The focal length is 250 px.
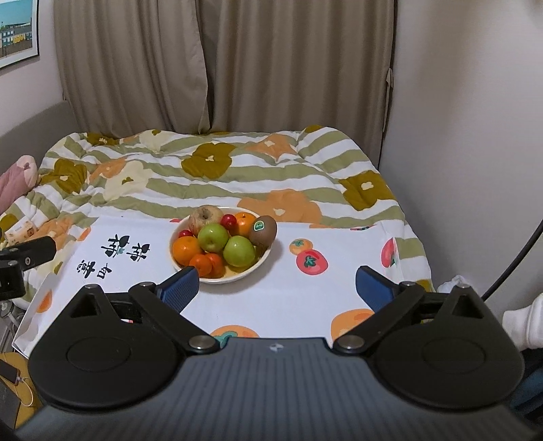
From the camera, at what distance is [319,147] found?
1.188m

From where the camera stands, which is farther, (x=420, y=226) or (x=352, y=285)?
(x=420, y=226)

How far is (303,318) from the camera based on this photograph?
0.368 meters

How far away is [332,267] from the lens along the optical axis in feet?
1.482

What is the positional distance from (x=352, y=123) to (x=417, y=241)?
982mm

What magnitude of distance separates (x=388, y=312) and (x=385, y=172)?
152.1cm

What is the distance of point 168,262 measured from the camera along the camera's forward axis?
45.0 centimetres

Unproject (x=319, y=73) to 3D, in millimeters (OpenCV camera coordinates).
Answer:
(251, -761, 1261)

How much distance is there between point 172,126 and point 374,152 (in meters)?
1.258

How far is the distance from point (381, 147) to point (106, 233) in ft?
4.909

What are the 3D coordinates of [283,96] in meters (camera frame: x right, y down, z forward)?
(0.048, -0.643, 1.353)

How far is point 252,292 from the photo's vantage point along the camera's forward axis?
1.333 feet

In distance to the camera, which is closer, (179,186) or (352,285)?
(352,285)

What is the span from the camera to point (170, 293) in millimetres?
93

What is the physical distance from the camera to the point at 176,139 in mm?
1266

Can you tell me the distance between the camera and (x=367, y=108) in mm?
1368

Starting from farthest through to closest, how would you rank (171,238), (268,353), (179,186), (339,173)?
(339,173) → (179,186) → (171,238) → (268,353)

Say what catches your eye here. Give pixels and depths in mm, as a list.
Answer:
- white printed cloth (288, 294): 404 mm
- kiwi (263, 230): 432 mm
- cream bowl (251, 271): 403 mm
- reddish apple (203, 218): 464 mm
- floral striped quilt (220, 169): 1043 mm
